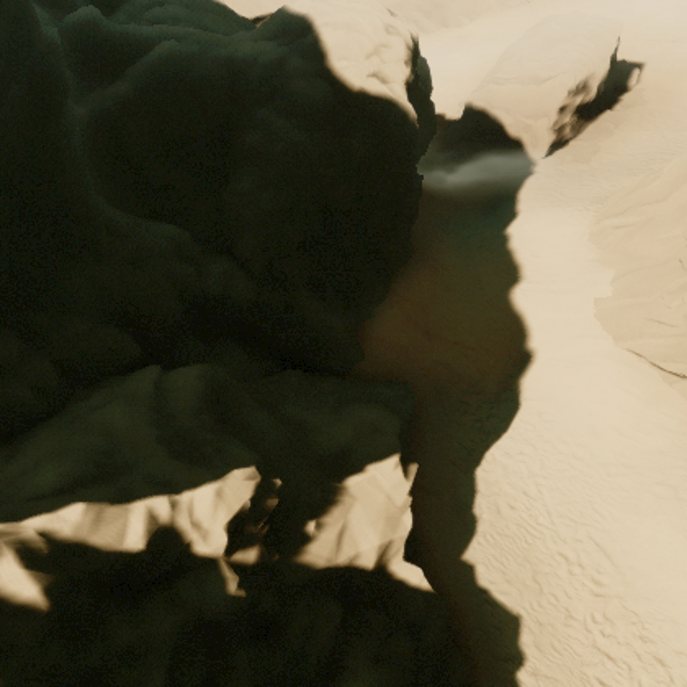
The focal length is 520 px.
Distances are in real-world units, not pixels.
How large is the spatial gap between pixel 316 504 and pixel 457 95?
38.5 m

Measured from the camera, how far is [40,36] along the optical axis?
1673 cm

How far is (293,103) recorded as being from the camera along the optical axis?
75.3 ft

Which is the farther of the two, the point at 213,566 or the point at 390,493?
the point at 390,493

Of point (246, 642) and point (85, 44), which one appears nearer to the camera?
point (246, 642)

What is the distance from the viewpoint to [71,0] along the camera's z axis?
2896 centimetres

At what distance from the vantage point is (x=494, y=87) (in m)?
34.2

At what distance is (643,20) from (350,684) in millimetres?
47674

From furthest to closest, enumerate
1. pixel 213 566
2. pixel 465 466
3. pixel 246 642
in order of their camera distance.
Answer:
pixel 465 466 > pixel 213 566 > pixel 246 642

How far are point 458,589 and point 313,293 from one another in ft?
43.3

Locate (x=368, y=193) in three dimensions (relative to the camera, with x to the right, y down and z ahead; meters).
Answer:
(1.13, -6.52, 23.04)

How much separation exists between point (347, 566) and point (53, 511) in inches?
267

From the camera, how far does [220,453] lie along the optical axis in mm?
13206

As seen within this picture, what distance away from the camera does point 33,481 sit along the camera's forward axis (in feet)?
36.5

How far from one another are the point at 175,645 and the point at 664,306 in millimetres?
17847

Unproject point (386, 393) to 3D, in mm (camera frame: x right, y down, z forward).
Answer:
(1639, 1887, 19511)

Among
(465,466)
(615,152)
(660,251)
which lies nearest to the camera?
(465,466)

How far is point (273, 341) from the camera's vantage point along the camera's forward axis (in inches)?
897

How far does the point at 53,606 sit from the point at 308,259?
16879mm

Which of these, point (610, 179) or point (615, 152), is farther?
point (615, 152)

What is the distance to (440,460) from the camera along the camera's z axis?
62.2 ft

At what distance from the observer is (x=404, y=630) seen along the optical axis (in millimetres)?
12411

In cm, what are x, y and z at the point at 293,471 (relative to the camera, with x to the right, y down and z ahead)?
(-133, 346, 1399)
